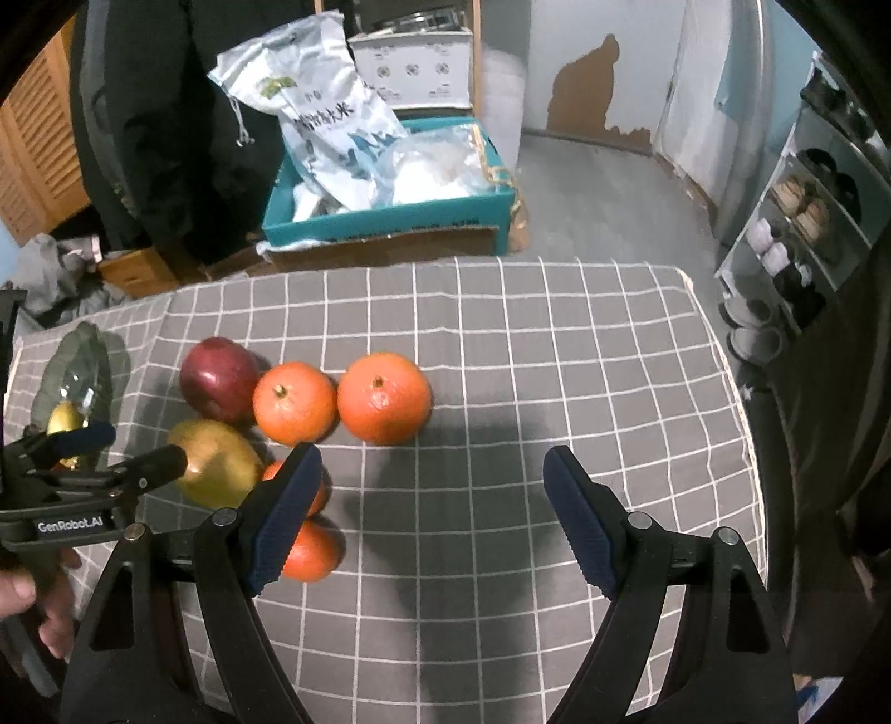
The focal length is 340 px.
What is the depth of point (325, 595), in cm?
19.3
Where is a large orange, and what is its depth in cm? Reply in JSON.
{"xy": [385, 398], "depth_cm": 22.0}
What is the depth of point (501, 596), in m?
0.19
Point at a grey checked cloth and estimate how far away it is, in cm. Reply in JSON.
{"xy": [459, 607], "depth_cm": 18.8}
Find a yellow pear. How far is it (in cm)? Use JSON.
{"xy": [224, 468], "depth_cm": 18.9}
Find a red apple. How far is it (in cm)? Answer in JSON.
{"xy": [218, 375], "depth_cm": 21.6}
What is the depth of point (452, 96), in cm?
51.5
